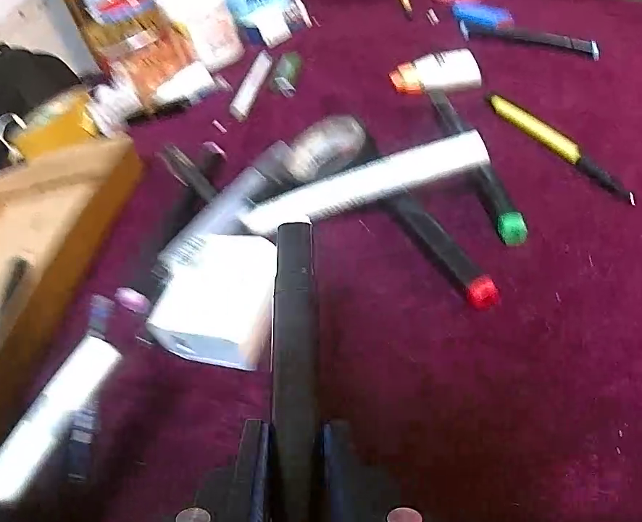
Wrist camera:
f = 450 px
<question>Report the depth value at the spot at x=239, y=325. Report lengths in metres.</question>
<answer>Looks like 0.187 m.</answer>
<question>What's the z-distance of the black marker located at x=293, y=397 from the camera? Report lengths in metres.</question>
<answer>0.119 m, roughly.</answer>
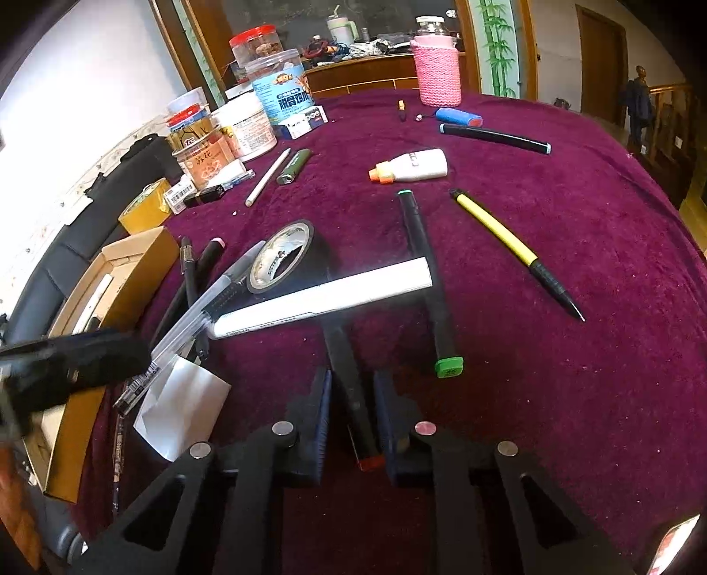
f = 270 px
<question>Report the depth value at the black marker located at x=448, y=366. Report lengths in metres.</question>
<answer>Looks like 0.114 m.</answer>
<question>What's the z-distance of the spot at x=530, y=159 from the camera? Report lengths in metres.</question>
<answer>0.223 m, roughly.</answer>
